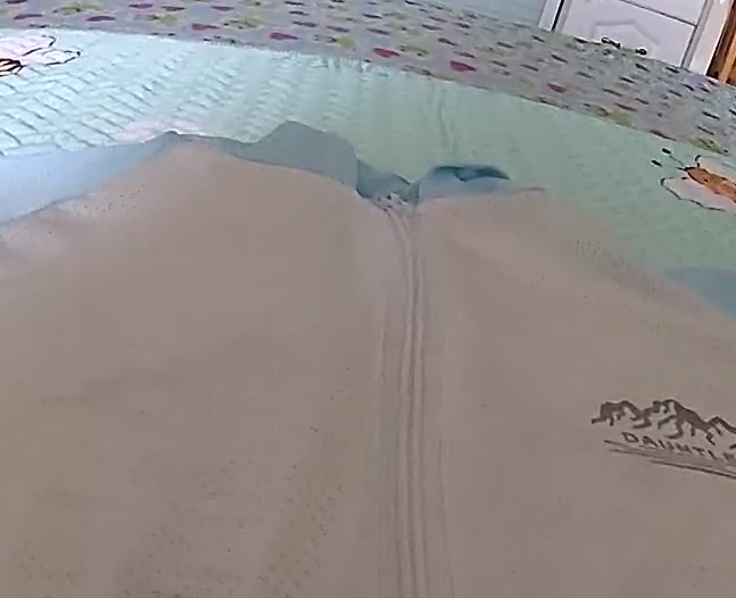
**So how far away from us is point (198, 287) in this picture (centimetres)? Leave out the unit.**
26.0

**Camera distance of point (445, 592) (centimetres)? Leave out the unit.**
17.2

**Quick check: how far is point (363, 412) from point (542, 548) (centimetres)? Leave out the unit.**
6.1

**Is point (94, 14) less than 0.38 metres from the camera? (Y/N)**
N

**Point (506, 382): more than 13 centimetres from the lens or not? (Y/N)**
Y

